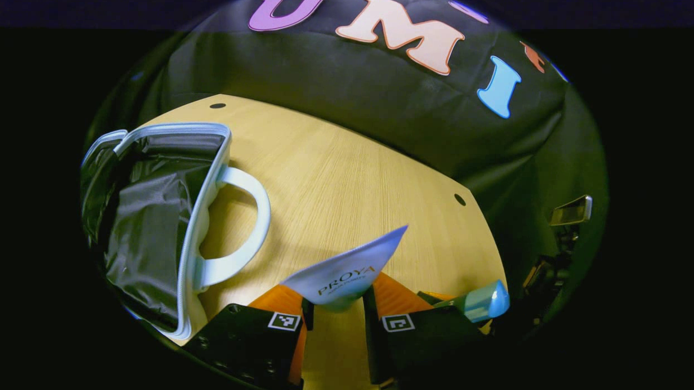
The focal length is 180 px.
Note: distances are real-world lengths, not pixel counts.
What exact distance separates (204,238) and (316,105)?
1.672 feet

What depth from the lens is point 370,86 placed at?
0.425 meters

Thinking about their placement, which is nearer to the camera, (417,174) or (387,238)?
(387,238)

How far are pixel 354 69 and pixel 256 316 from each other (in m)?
0.587

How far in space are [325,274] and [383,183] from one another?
1.005ft

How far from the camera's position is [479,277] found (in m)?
0.268

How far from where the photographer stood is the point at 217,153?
8.34 inches

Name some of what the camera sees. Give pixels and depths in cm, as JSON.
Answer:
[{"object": "tube", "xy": [347, 272], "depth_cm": 9.5}]

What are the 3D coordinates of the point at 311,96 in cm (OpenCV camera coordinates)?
(-10.7, -34.9, 47.1)

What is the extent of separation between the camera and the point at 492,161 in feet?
1.625

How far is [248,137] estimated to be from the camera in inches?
12.71

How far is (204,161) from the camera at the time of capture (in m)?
0.209

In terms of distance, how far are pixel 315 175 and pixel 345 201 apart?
7.8cm

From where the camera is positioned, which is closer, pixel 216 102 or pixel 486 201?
pixel 216 102

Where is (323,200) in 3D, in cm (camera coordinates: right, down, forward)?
(-3.7, 1.0, 27.4)

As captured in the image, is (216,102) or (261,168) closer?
(261,168)

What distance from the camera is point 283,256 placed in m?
0.184

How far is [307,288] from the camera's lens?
9.4 cm
